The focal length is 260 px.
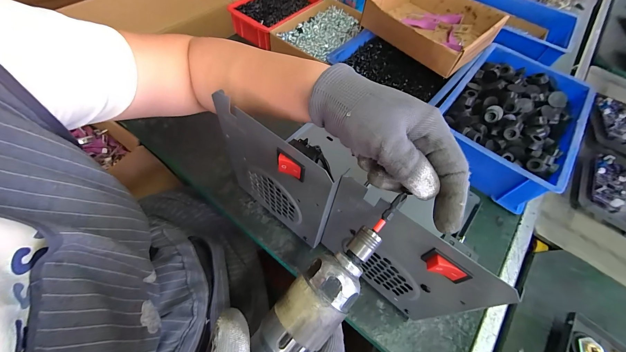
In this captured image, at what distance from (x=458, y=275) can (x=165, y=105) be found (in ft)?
1.100

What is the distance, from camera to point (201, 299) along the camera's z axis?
36.0 centimetres

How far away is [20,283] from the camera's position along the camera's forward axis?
0.178 m

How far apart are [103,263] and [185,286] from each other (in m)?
0.153

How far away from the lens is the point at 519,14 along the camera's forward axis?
67.4cm

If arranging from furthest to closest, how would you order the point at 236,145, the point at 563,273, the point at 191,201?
the point at 191,201
the point at 563,273
the point at 236,145

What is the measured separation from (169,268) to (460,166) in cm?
36.0

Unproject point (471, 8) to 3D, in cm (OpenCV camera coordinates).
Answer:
(31.8, -33.6, 53.1)

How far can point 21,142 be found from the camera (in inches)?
7.12

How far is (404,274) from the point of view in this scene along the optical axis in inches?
10.24

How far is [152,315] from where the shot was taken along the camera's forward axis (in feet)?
0.866

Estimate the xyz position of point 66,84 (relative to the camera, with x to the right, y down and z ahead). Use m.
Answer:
(-0.197, -0.073, 0.211)

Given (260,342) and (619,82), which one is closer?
(260,342)

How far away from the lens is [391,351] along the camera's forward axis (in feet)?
1.051

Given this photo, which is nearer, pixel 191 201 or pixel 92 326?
pixel 92 326

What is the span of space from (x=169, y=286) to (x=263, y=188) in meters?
0.175

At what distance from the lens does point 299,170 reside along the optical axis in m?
0.236

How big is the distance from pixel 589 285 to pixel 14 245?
0.634 m

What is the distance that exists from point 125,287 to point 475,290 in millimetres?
305

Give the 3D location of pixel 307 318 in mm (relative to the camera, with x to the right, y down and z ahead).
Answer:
(-3, 90, 167)

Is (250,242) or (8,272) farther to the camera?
(250,242)

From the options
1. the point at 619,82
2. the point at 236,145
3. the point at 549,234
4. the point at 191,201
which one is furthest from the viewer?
the point at 619,82

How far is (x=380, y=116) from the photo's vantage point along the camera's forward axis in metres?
0.177
